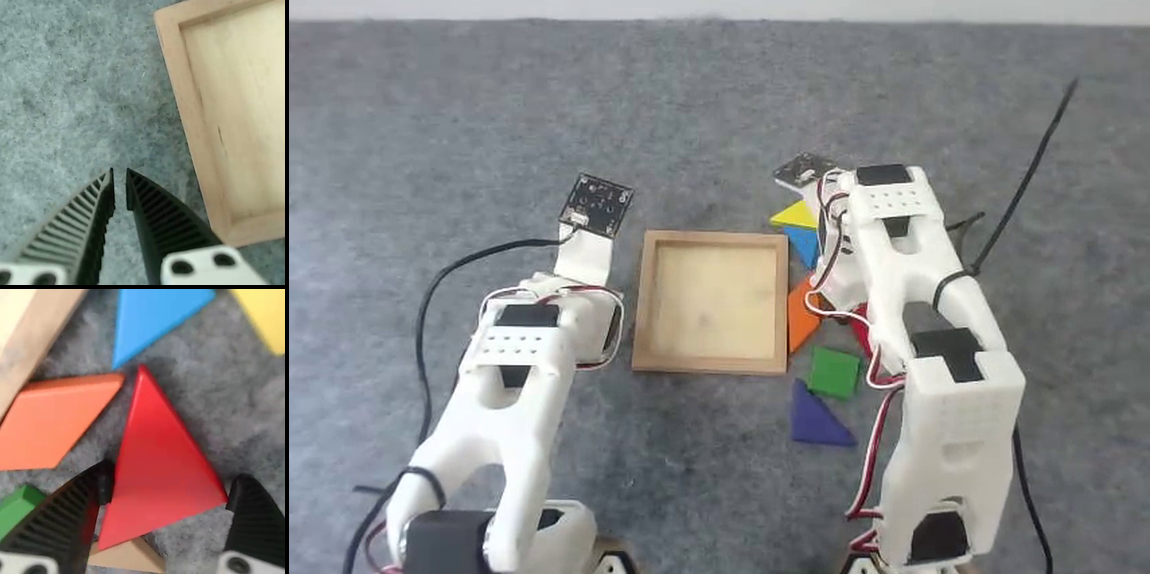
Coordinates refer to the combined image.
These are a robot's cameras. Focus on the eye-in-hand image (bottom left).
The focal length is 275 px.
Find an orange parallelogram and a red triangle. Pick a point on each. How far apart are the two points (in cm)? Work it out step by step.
Orange parallelogram: at (51, 424), depth: about 9.6 cm
Red triangle: at (161, 446), depth: about 9.9 cm
Offset in the image plane: about 4.0 cm
Depth offset = 9.9 - 9.6 = 0.3 cm
Distance = sqrt(offset in the image plane^2 + depth offset^2) = sqrt(4.0^2 + 0.3^2) = 4.0 cm
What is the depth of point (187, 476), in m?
0.105
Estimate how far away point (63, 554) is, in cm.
7.8
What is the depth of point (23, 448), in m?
0.104
